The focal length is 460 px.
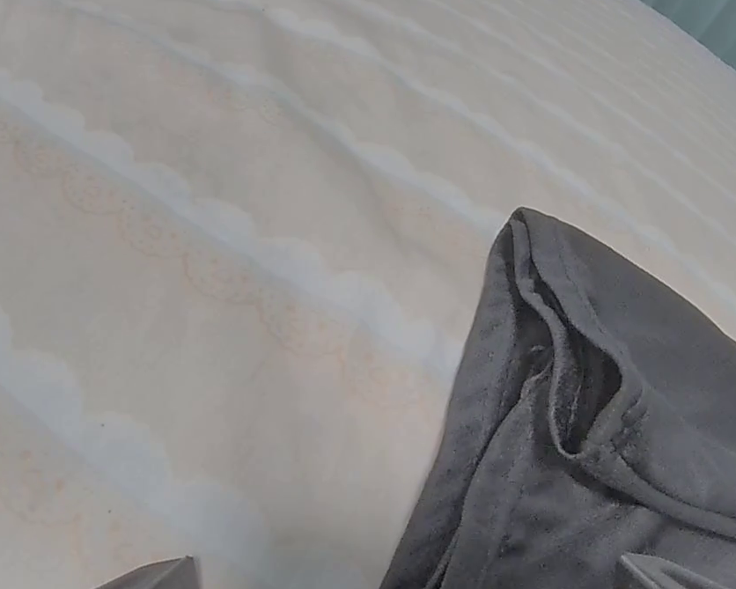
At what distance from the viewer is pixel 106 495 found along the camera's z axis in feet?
0.31

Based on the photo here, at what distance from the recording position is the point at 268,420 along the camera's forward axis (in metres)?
0.12

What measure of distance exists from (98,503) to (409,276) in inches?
4.59

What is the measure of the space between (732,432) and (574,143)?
0.19m

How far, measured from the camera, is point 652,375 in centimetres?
15.6

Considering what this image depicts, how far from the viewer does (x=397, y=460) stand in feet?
0.39

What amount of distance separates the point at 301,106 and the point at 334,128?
0.02 m

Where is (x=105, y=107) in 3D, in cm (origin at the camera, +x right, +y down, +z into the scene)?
(-10.9, -7.9, 17.1)

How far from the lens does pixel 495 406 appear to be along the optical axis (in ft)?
0.44

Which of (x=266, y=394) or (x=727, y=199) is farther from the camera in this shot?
(x=727, y=199)

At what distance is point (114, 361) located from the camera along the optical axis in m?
0.11

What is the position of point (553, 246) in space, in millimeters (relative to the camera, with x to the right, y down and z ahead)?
(72, -20, 172)

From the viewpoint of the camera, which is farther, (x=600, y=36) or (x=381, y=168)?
(x=600, y=36)

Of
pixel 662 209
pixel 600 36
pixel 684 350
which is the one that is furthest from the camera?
pixel 600 36

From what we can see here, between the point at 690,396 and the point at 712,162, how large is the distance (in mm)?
318

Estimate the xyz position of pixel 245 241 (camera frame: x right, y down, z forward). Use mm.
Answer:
(-41, -18, 150)

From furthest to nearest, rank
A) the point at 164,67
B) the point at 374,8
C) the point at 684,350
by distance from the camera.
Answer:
the point at 374,8 → the point at 164,67 → the point at 684,350

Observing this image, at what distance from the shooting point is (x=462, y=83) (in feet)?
0.87

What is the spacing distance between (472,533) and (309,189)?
0.13 m

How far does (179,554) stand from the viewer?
91 mm

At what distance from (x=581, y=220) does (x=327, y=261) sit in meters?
0.14

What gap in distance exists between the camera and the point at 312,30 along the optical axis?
25.4 cm

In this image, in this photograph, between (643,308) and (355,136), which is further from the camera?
(355,136)
